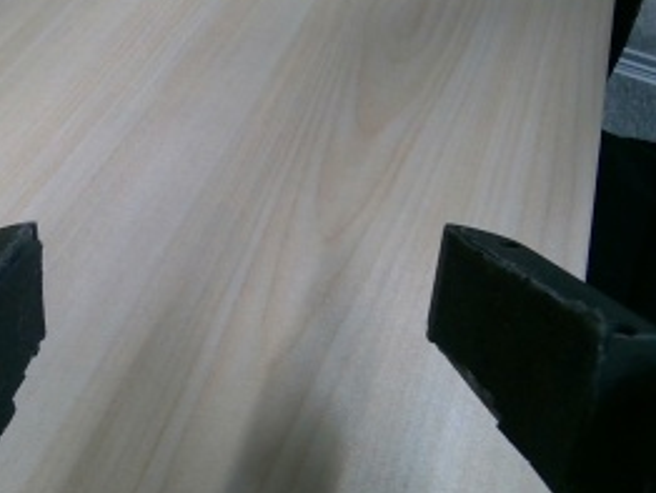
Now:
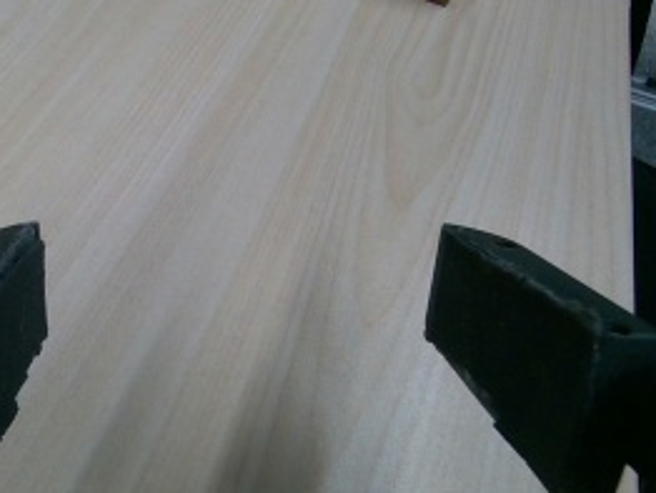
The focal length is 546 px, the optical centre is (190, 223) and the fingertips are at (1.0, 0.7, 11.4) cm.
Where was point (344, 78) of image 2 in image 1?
[323, 19]
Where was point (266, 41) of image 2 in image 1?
out of view
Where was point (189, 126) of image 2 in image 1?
[167, 61]
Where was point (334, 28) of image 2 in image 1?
out of view
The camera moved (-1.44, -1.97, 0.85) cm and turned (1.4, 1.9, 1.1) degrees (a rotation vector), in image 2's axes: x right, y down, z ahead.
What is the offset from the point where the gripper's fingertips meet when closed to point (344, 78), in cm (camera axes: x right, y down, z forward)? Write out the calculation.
In image 1: (323, 19)
Lens distortion: small
Without the rotation = (323, 19) rotated by (-1.4, -1.9, -1.1) degrees = (299, 33)
Parallax in x = 299 − 344 = -45 px
Pixels from centre = 299 − 190 = 109 px
Depth = (focal length × move right − pixels from centre × move ahead) / parallax = (546 × (-1.44) − 109 × 0.85) / (-45) = (-786.24 − 92.65) / (-45) = -878.89 / (-45) = 19.5 cm
Right of the camera = (x − centre x) × depth / focal length = (344 − 190) × 19.5 / 546 = 5.5 cm
Down from the camera = (y − centre y) × depth / focal length = (78 − 223) × 19.5 / 546 = -5.2 cm
Offset = (right, down, depth) − fingertips = (5.5, -5.2, 19.5) − (1.0, 0.7, 11.4) = (4.5, -5.9, 8.1) cm
Between the fingers? no
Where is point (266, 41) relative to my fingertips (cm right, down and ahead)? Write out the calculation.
In image 1: out of view, so can't triangulate
Depth ≈ 20.6 cm
Right of the camera = (x − centre x) × depth / focal length = (266 − 190) × 20.6 / 546 = 2.9 cm
Down from the camera = (y − centre y) × depth / focal length = (41 − 223) × 20.6 / 546 = -6.9 cm
Offset = (right, down, depth) − fingertips = (2.9, -6.9, 20.6) − (1.0, 0.7, 11.4) = (1.9, -7.6, 9.2) cm
Between the fingers? no
